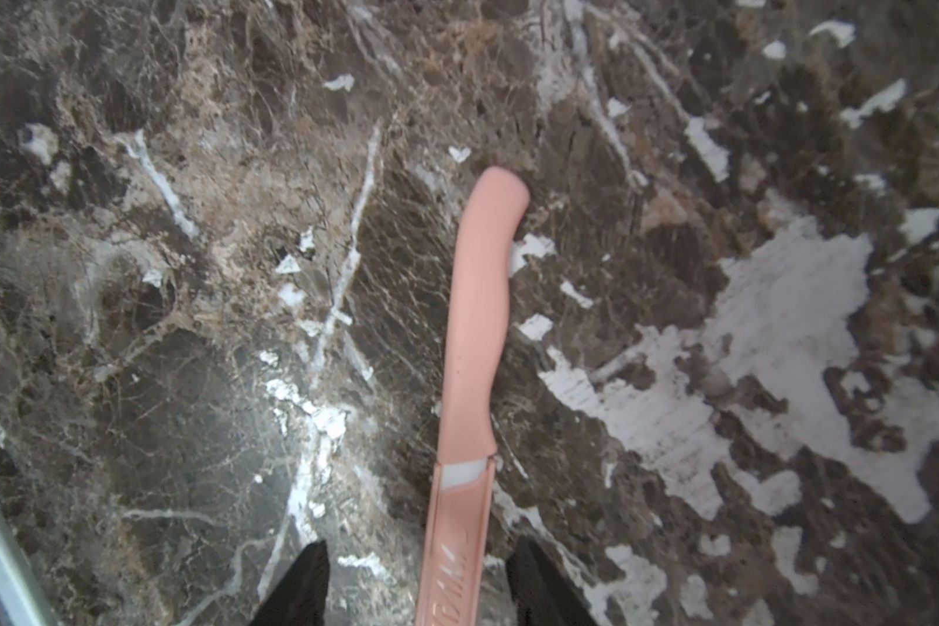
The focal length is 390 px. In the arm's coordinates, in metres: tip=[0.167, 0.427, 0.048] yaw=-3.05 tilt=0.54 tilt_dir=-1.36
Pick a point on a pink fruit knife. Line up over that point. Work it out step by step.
Pink fruit knife: pixel (458, 495)
Where the gripper would land: (426, 519)
Error right in the picture: about 0.011 m
Error up in the picture: about 0.008 m
Picture right, in the arm's axes = (cos(yaw), sin(yaw)) = (cos(-3.05), sin(-3.05)) = (-0.996, -0.091)
Picture up, in the arm's axes = (-sin(yaw), cos(yaw)) = (0.091, -0.996)
Move = error right * picture right + error up * picture up = 0.011 * (-0.996, -0.091) + 0.008 * (0.091, -0.996) = (-0.010, -0.009) m
New position = tip + move = (0.167, 0.427) + (-0.010, -0.009) = (0.157, 0.418) m
Length of the move = sqrt((-0.010)^2 + (-0.009)^2) = 0.013 m
Lined up before moving (within 0.02 m)? 0.013 < 0.02, so yes
